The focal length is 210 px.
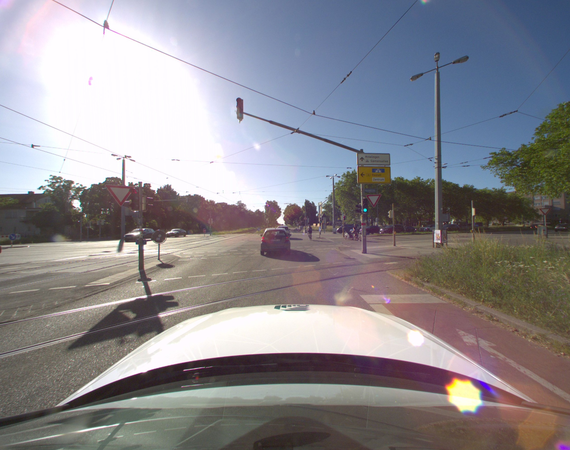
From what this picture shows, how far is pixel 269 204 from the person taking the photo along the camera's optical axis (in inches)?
2523

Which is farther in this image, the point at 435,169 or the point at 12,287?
the point at 435,169

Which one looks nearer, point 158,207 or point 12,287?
point 12,287

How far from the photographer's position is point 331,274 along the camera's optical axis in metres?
7.02

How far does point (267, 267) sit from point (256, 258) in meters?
2.41

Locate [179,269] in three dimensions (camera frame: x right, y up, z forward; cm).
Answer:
(-432, -179, 840)

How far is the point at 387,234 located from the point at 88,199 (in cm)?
5898

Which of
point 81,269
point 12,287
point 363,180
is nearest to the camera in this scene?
point 12,287

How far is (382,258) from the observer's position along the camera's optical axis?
1026cm

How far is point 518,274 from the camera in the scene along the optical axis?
465cm

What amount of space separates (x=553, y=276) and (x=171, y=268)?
10.9m

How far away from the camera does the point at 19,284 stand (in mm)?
6365

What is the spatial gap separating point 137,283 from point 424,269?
8258mm

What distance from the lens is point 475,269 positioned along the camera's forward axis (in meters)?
5.23

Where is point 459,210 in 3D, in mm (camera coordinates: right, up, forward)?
(53733, 4207, 67244)

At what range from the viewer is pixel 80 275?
7.44 m

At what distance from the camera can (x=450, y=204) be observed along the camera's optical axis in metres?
69.1

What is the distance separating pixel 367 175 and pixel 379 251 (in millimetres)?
4597

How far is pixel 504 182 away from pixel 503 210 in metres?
68.8

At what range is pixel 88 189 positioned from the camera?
149ft

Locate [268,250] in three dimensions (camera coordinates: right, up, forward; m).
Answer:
(-1.07, -1.38, 11.10)

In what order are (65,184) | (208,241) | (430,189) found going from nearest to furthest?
1. (208,241)
2. (65,184)
3. (430,189)

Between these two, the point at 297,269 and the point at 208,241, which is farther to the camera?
the point at 208,241
